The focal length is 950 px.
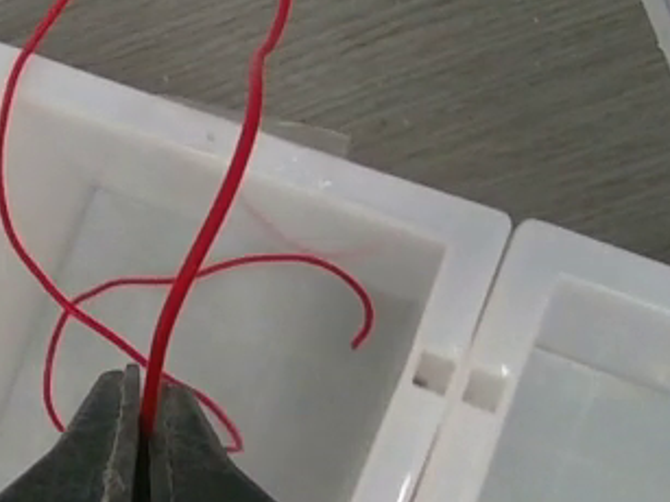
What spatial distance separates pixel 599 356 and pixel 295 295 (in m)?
0.080

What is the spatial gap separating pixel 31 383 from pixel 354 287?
0.318ft

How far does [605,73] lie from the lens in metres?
0.286

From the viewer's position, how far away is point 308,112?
28.4cm

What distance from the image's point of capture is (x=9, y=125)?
0.204m

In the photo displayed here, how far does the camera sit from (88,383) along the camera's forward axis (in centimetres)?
26.5

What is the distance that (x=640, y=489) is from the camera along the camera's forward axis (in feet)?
0.853

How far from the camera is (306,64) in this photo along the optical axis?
0.942 feet

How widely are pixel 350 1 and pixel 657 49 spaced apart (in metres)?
0.087

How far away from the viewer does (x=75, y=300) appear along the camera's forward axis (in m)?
0.269

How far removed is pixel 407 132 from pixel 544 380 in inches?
3.13

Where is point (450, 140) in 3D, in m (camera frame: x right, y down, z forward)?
(0.031, -0.031, 0.282)

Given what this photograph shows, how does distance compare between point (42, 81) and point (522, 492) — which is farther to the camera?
point (522, 492)

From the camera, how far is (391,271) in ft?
0.727

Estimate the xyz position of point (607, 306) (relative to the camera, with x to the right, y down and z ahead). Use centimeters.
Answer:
(5.2, 1.1, 19.8)

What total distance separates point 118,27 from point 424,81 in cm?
9.5

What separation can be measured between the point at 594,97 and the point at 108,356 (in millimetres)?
156

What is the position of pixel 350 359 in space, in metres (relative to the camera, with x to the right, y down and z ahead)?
(0.003, 0.030, 0.266)

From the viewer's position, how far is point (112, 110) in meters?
0.201
